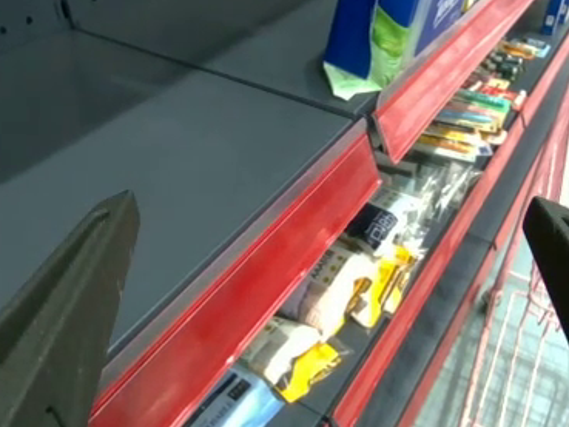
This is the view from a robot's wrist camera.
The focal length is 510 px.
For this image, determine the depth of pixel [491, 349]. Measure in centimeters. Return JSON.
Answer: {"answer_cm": 124.1}
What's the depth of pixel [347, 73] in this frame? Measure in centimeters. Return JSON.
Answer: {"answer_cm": 37.1}
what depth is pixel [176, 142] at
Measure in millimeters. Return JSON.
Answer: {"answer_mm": 329}
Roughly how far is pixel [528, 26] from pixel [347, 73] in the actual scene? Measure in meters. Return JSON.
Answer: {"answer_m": 1.282}
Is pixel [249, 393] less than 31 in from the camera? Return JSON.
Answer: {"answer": true}
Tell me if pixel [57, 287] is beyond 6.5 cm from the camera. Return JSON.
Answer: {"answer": true}
